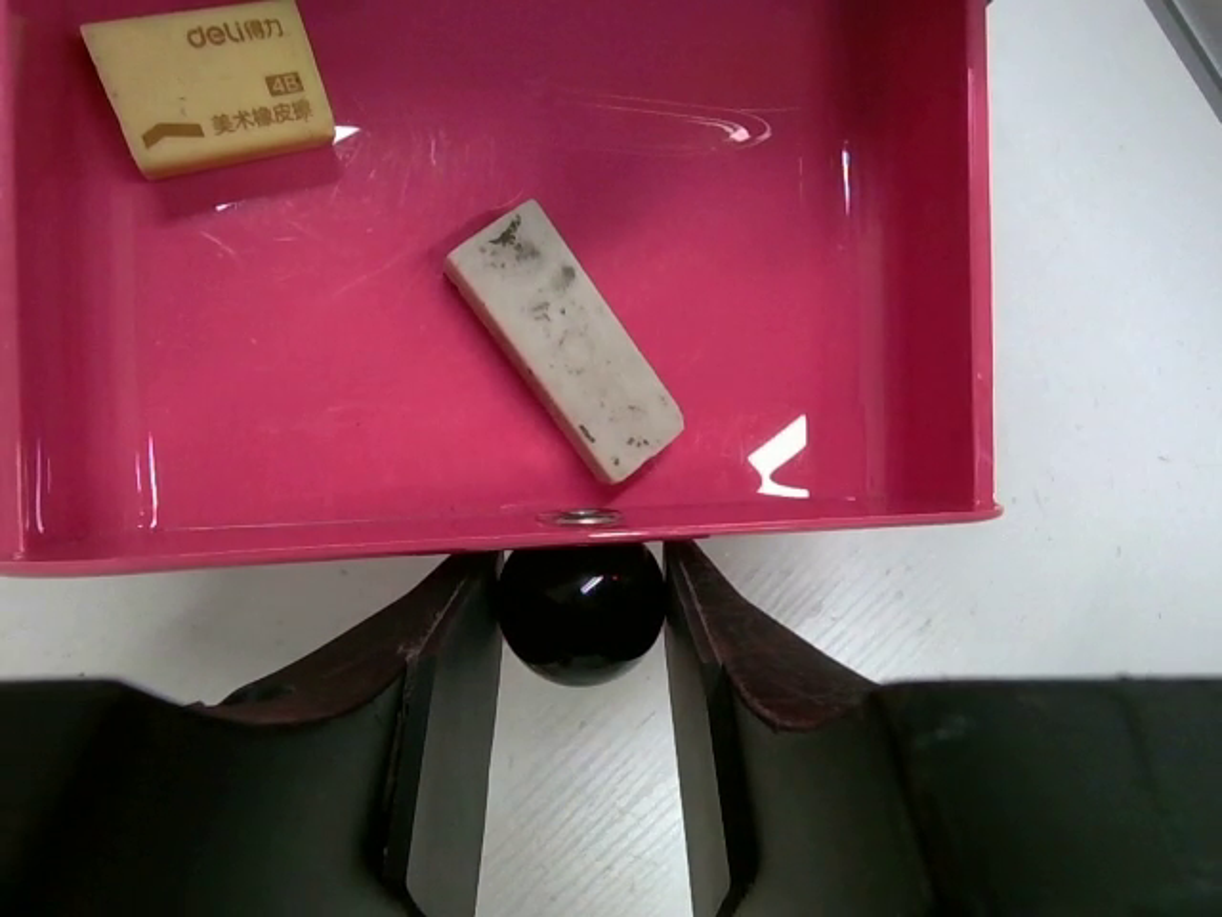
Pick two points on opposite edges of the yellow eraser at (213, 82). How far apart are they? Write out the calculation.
Actual span ≈ 3.2 cm
Endpoints: (112, 103), (314, 63)
Span in the image = sqrt((314 - 112)^2 + (103 - 63)^2) = 206 px
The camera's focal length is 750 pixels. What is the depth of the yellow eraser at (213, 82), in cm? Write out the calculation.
Depth = focal length * actual span / span in the image = 750 * 3.2 / 206 = 11.7 cm
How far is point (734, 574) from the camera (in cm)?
22.7
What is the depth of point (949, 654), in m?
0.248
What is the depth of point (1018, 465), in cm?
26.9
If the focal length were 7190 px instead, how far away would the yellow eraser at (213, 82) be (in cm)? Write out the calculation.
Depth = focal length * actual span / span in the image = 7190 * 3.2 / 206 = 111.7 cm
